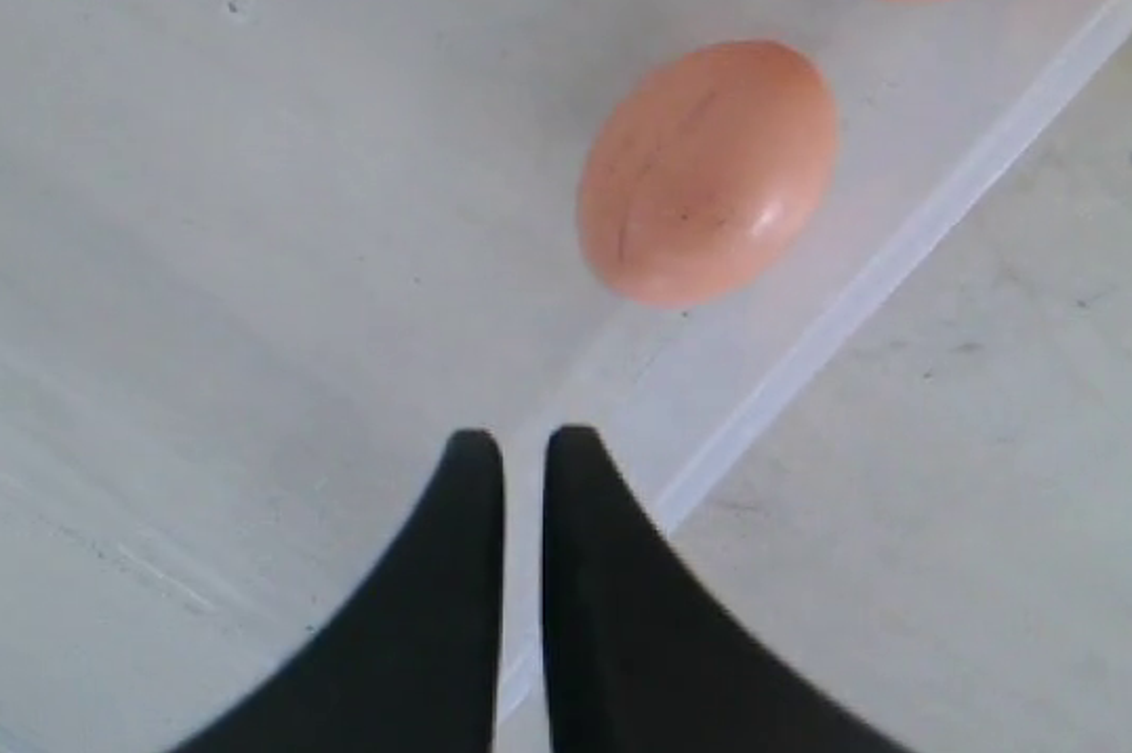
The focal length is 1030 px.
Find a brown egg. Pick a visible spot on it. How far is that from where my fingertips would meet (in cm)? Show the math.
Where the fingertips would meet: pixel (524, 504), depth ≈ 12.0 cm
Brown egg: pixel (708, 171), depth ≈ 18.5 cm
Ahead = object depth - fingertip depth = 18.5 - 12.0 = 6.5 cm
Right of the fingertips ≈ 3.2 cm
Down from the fingertips ≈ -4.2 cm
Total distance = sqrt(ahead^2 + right^2 + down^2) = sqrt(6.5^2 + 3.2^2 + (-4.2)^2) = 8.4 cm
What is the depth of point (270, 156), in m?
0.243
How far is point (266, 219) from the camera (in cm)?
24.8
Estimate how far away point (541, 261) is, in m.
0.242
